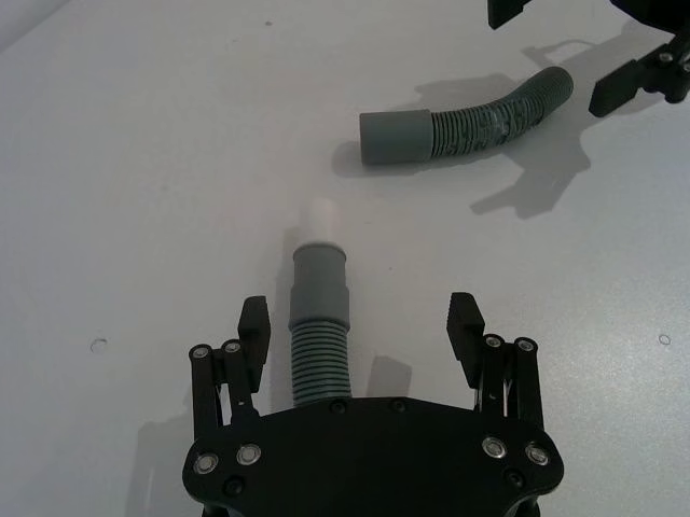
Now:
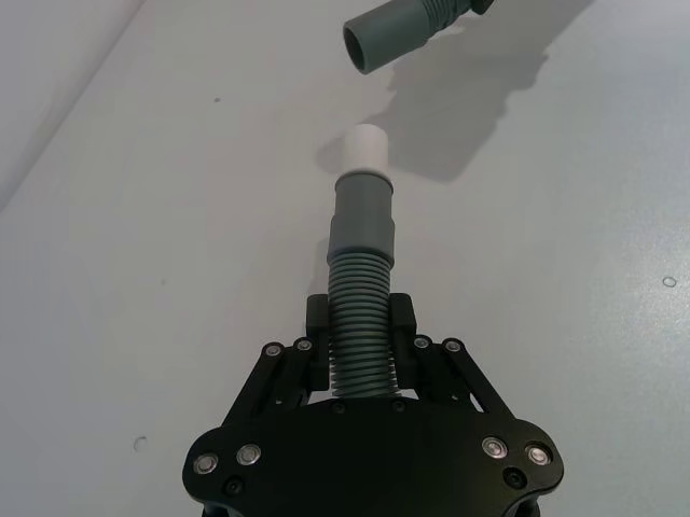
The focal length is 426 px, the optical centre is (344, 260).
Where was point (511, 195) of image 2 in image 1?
[539, 214]
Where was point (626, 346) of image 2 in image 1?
[611, 386]
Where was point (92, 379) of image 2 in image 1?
[61, 267]
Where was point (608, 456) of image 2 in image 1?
[567, 481]
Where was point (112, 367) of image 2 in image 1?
[86, 261]
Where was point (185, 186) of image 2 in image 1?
[211, 103]
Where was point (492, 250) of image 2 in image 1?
[507, 260]
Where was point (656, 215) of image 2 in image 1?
[669, 275]
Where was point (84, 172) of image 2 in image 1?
[104, 55]
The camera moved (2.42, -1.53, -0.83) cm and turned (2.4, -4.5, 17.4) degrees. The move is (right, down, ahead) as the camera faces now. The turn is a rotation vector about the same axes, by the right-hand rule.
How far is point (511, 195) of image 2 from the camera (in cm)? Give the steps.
Match in image 1: (539, 214)
Lens distortion: small
Corrected for the turn = (539, 214) rotated by (-2.4, 4.5, -17.4) degrees = (558, 167)
Disparity in x = 558 - 511 = 47 px
Pixels from centre = 558 - 344 = 214 px
Depth = (focal length * move right - pixels from centre * move ahead) / disparity = (426 * 2.42 - 214 * (-0.83)) / 47 = (1030.92 - (-177.62)) / 47 = 1208.54 / 47 = 25.7 cm
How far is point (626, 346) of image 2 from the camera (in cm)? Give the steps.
Match in image 1: (611, 386)
Lens distortion: small
Corrected for the turn = (611, 386) rotated by (-2.4, 4.5, -17.4) degrees = (693, 316)
Disparity in x = 693 - 626 = 67 px
Pixels from centre = 693 - 344 = 349 px
Depth = (focal length * move right - pixels from centre * move ahead) / disparity = (426 * 2.42 - 349 * (-0.83)) / 67 = (1030.92 - (-289.67)) / 67 = 1320.59 / 67 = 19.7 cm
